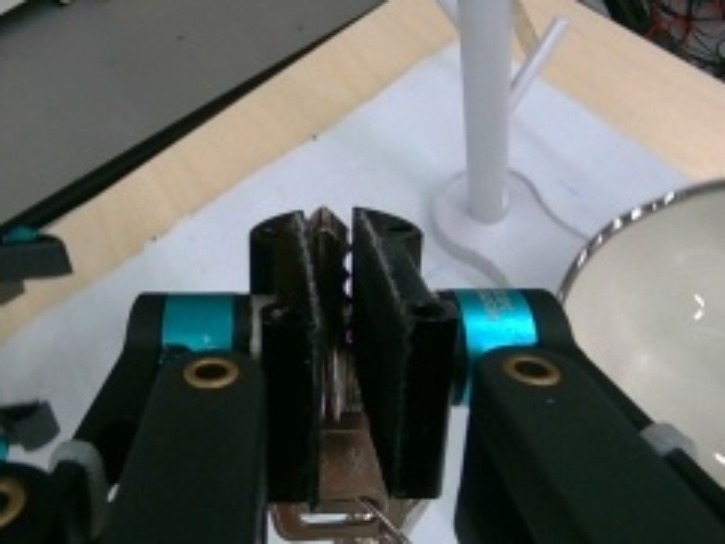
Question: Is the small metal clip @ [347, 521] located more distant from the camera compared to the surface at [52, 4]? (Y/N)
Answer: N

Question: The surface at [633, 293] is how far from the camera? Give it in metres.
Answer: 0.308

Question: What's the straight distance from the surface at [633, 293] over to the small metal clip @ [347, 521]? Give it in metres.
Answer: 0.237

